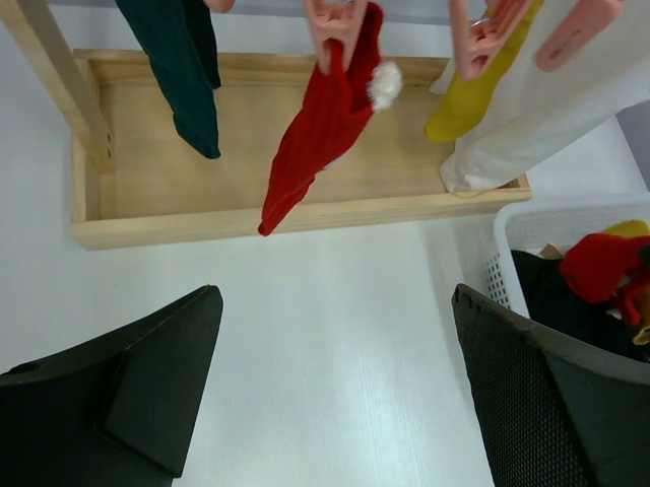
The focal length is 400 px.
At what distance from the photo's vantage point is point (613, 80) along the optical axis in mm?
337

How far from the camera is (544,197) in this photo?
2.021 feet

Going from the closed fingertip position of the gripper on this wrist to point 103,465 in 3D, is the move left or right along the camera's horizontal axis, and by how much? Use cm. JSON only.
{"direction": "left", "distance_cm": 4.7}

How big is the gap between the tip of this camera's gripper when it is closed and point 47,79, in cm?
32.9

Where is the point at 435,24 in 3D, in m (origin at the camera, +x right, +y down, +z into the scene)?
(0.183, -0.383, 0.687)

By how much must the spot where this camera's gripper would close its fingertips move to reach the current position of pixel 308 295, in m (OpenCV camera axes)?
(-0.028, 0.044, 0.335)

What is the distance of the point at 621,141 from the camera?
69.8cm

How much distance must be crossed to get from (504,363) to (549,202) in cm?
44.5

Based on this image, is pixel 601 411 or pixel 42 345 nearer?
pixel 601 411

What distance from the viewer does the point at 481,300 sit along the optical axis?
12.4 cm

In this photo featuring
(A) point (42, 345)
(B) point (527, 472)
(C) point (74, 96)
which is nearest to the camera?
(B) point (527, 472)

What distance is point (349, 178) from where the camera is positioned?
1.791ft

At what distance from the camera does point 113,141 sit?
480 millimetres

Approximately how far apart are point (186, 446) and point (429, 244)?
1.528 feet

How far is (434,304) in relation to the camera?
0.517 meters

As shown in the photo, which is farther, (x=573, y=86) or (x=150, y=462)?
(x=573, y=86)

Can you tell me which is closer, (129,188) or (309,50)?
(129,188)

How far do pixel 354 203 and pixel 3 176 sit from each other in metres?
0.406

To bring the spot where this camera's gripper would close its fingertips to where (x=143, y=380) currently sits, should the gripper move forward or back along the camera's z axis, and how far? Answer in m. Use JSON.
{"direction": "back", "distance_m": 0.056}

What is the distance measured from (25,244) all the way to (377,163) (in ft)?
1.437

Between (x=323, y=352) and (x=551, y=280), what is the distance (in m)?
0.307

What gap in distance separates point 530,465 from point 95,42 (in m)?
0.657

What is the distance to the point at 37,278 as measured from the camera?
424mm

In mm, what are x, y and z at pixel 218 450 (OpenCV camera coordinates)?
(-116, 216, 411)

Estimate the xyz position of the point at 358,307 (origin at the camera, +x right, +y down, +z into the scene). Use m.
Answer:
(0.034, 0.079, 0.493)

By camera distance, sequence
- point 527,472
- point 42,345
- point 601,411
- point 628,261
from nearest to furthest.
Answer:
point 601,411
point 527,472
point 42,345
point 628,261

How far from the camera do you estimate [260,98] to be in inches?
21.79
